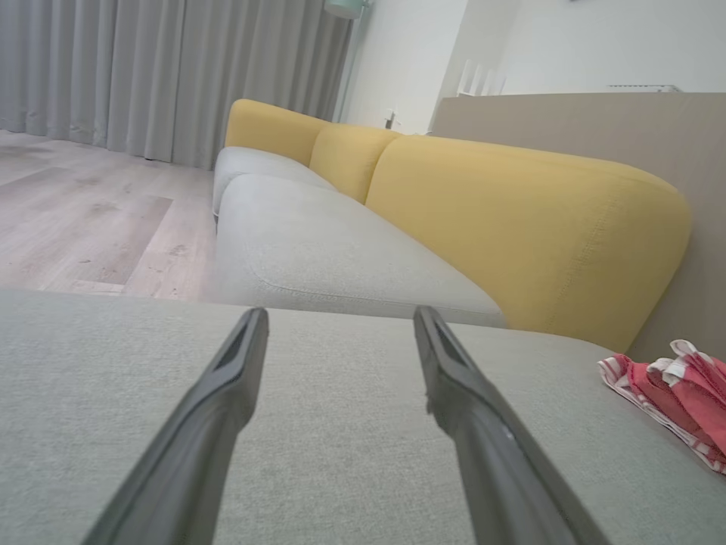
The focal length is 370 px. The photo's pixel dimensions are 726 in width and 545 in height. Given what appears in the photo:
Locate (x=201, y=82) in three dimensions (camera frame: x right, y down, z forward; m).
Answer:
(-1.333, -1.575, 3.013)

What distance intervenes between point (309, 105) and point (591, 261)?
3.167 metres

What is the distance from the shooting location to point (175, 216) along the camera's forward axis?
1793 mm

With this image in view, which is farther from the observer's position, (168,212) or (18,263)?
(168,212)

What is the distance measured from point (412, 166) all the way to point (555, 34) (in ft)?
2.898

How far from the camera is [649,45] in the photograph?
3.995ft

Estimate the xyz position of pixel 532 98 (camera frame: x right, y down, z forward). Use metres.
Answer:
(0.579, -0.599, 1.320)

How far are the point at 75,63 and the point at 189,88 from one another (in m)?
0.837

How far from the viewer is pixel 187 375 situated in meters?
0.258

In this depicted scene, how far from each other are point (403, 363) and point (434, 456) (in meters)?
0.112

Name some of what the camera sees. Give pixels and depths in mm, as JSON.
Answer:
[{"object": "pale wooden floor", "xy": [7, 213], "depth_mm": 1292}]

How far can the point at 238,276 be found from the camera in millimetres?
642

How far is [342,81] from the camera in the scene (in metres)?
3.355

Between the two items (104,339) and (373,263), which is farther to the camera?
(373,263)

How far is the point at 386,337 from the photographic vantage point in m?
0.412

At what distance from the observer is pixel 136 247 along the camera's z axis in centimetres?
132.7

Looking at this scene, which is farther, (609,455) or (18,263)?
(18,263)

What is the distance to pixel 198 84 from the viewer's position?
3014 millimetres
